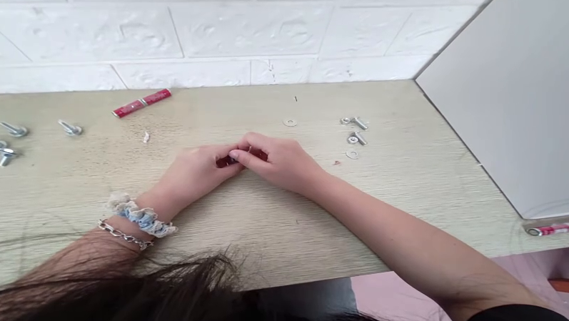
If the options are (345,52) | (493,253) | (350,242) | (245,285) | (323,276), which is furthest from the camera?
(345,52)

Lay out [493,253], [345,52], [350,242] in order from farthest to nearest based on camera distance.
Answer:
[345,52], [493,253], [350,242]

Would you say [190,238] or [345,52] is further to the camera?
[345,52]

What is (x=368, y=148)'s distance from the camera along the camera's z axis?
1.210ft

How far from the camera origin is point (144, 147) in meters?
0.307

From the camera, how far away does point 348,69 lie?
0.441 m

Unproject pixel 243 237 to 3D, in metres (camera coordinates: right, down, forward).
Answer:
(-0.048, 0.118, 0.247)

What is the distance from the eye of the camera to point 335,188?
246 millimetres

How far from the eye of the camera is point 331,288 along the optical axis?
15.08 inches

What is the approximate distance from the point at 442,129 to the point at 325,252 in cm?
33.8

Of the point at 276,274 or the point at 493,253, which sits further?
the point at 493,253

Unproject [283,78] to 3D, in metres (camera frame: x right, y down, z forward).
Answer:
(-0.005, -0.179, 0.427)

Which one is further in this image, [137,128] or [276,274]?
[137,128]

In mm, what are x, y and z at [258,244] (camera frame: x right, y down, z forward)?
(-30, 127, 243)

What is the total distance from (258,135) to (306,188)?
0.307 ft

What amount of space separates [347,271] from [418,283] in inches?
2.62

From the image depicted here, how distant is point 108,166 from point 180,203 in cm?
14.4

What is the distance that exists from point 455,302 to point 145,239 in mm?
309

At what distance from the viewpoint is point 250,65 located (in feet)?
1.267

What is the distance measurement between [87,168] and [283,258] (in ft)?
0.960

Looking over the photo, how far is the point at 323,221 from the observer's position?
0.903 feet

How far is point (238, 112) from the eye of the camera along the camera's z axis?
1.226 feet

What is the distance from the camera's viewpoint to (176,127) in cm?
33.7
